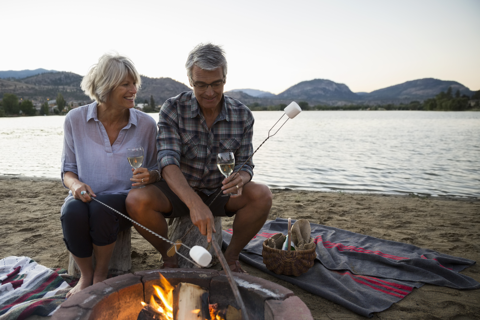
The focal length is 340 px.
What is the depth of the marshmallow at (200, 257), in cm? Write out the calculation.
Edge pixels: (192, 247), (209, 264)
Real span ≈ 12.3 cm
Apparent span = √((209 - 192)² + (264 - 247)²) = 24 px
Depth = focal length · real span / apparent span = 340 · 12.3 / 24 = 174.2 cm
